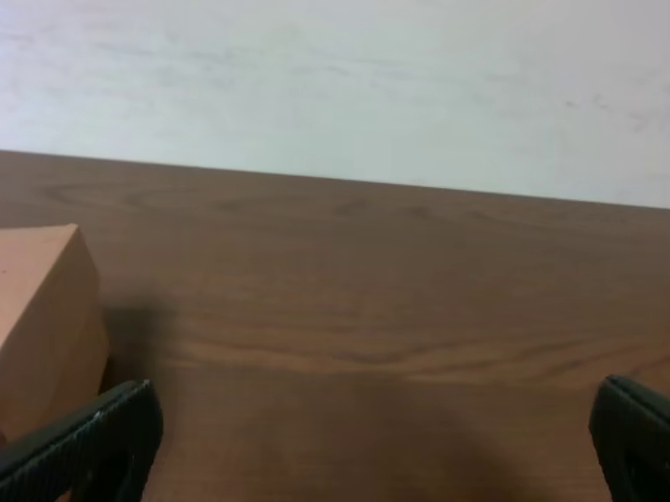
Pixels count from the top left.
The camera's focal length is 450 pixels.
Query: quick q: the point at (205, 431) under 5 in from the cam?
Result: no
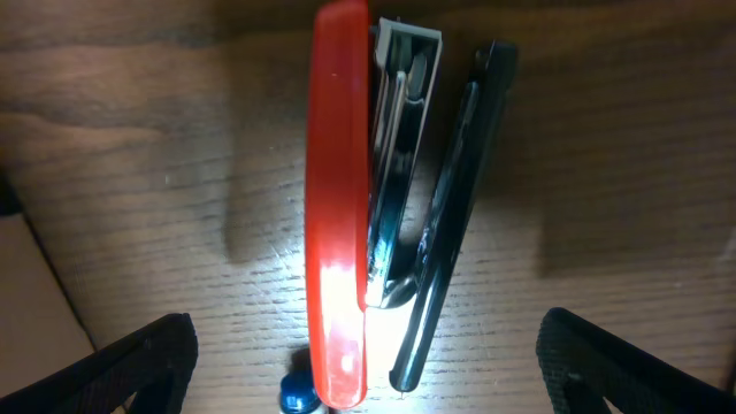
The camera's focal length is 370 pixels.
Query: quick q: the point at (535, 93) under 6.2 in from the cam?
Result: yes
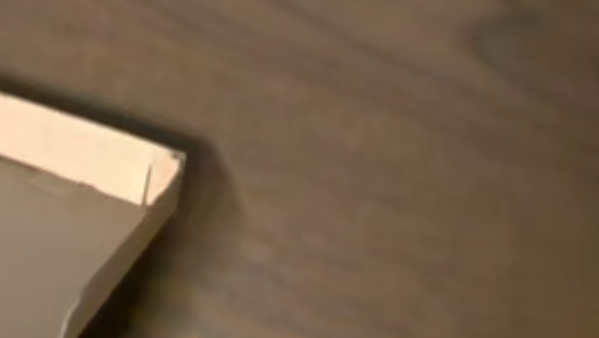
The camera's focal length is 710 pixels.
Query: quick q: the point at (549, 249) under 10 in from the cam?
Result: no
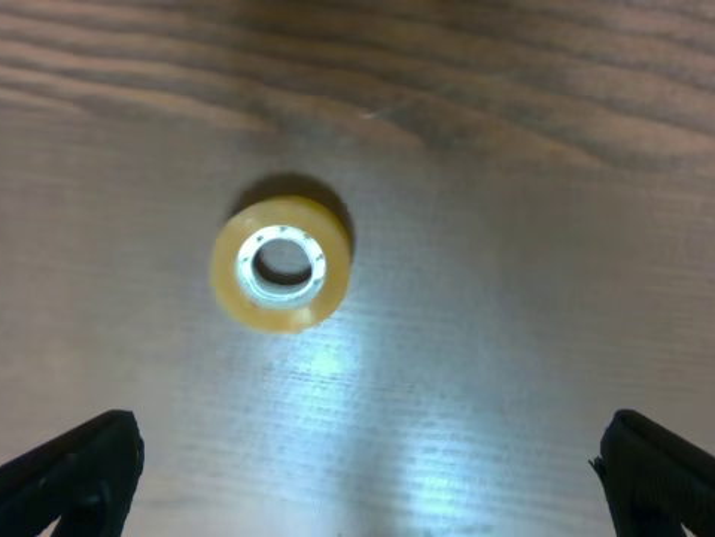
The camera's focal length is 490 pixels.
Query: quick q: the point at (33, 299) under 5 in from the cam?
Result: no
